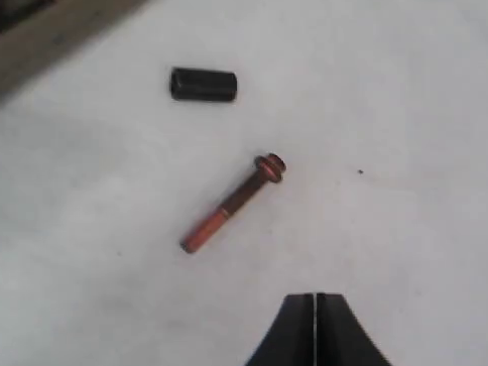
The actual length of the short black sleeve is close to 39 mm.
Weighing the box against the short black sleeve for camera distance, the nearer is the box.
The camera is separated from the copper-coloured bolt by 289 mm.
